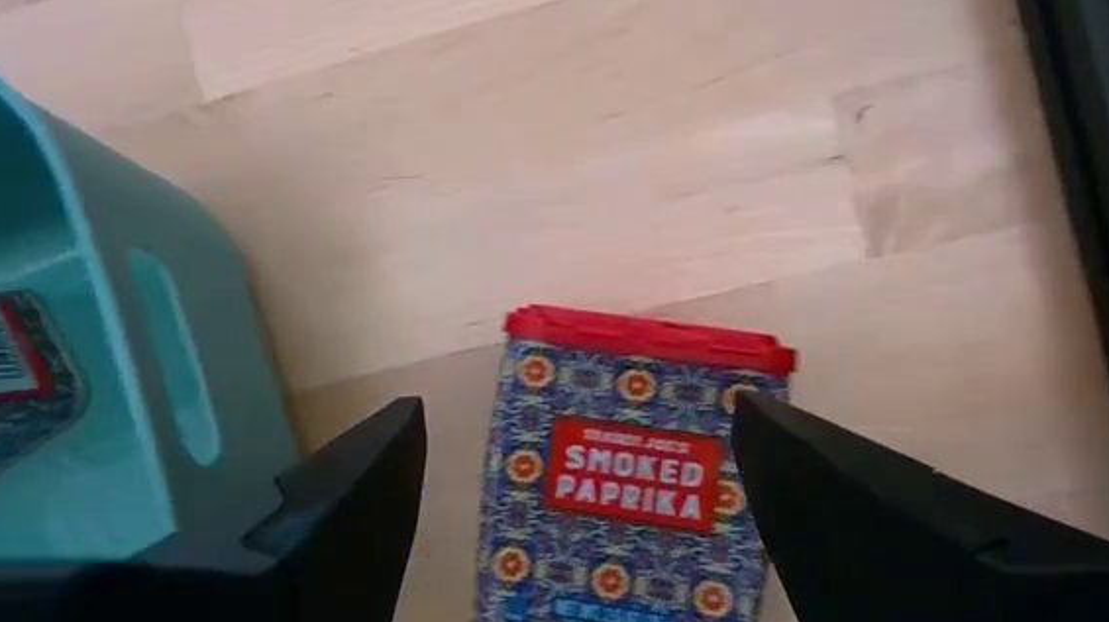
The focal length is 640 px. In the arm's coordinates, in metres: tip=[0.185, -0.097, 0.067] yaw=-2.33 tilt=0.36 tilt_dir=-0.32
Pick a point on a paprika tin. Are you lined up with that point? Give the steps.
Paprika tin: at (629, 489)
Going straight down, the gripper lands at: (591, 400)
Offset right in the picture ≈ 0.009 m
Offset up in the picture ≈ -0.021 m
Picture right, in the arm's axes = (cos(yaw), sin(yaw)) = (cos(-2.33), sin(-2.33)) = (-0.688, -0.725)
Picture up, in the arm's axes = (-sin(yaw), cos(yaw)) = (0.725, -0.688)
Move = offset right × picture right + offset up × picture up = 0.009 × (-0.688, -0.725) + (-0.021) × (0.725, -0.688) = (-0.021, 0.008) m
Goal = tip + move = (0.185, -0.097) + (-0.021, 0.008) = (0.164, -0.089) m
Length of the move = √((-0.021)² + 0.008²) = 0.022 m
Lined up (within 0.02 m)? 0.022 ≥ 0.02, so no
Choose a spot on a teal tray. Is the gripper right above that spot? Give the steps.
Teal tray: at (132, 360)
Going straight down, the gripper lands at: (591, 400)
Offset right in the picture ≈ -0.084 m
Offset up in the picture ≈ 0.010 m
Picture right, in the arm's axes = (cos(yaw), sin(yaw)) = (cos(-2.33), sin(-2.33)) = (-0.688, -0.725)
Picture up, in the arm's axes = (-sin(yaw), cos(yaw)) = (0.725, -0.688)
Move = offset right × picture right + offset up × picture up = -0.084 × (-0.688, -0.725) + 0.010 × (0.725, -0.688) = (0.065, 0.054) m
Goal = tip + move = (0.185, -0.097) + (0.065, 0.054) = (0.250, -0.043) m
Length of the move = √(0.065² + 0.054²) = 0.085 m
Lined up (within 0.02 m)? 0.085 ≥ 0.02, so no
